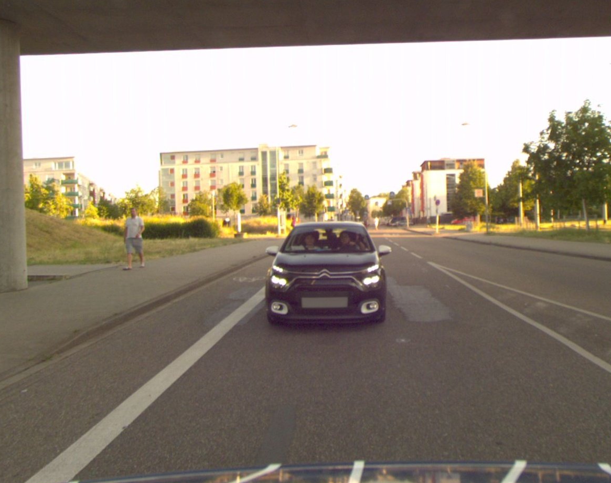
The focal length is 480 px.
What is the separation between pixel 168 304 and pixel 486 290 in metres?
6.45

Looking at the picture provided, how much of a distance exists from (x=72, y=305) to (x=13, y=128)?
408 cm

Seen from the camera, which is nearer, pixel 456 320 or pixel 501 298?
pixel 456 320

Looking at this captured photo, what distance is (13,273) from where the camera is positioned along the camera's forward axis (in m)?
10.5

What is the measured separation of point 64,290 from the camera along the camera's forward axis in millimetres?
11332

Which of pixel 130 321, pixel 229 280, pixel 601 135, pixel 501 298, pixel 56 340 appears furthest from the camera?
pixel 601 135

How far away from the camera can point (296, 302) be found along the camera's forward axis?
6224mm

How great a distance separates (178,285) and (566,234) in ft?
80.4

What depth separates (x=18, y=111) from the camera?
35.3ft

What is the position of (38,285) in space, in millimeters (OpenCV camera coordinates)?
(-6157, 1025, 12170)

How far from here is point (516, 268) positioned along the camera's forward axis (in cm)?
1393

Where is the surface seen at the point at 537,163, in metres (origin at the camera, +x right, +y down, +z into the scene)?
(14.41, -4.75, 27.59)

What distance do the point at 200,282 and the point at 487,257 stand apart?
36.4 feet

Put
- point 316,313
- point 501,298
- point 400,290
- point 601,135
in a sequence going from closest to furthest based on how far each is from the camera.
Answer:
1. point 316,313
2. point 501,298
3. point 400,290
4. point 601,135

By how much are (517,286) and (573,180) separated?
19.1 m

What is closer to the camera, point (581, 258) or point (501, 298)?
point (501, 298)

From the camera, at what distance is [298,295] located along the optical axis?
6194 mm

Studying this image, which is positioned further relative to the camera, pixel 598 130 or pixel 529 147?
pixel 529 147

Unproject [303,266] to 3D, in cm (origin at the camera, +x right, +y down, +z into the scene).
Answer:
(3, 33, 644)

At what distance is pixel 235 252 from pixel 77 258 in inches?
234

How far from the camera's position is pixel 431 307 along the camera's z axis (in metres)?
8.45

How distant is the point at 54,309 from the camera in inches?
357

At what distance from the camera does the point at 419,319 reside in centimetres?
755
